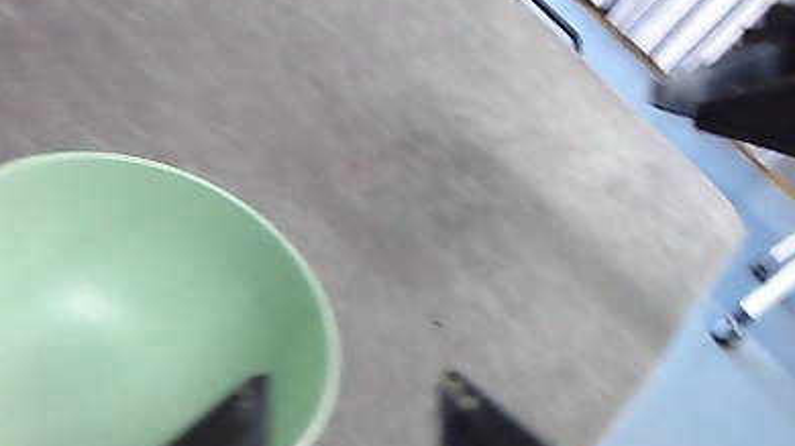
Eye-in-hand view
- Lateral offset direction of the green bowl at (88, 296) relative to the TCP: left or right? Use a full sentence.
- To reach the green bowl, the hand has to go left.
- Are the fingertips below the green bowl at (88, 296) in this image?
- Yes.
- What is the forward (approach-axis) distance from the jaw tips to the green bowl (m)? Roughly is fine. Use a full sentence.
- Moving straight along its axis, the tool tip reaches the level of the green bowl after 0.25 m.
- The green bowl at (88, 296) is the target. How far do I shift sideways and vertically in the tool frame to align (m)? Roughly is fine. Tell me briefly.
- You'd move 0.12 m to the left and 0.10 m down.
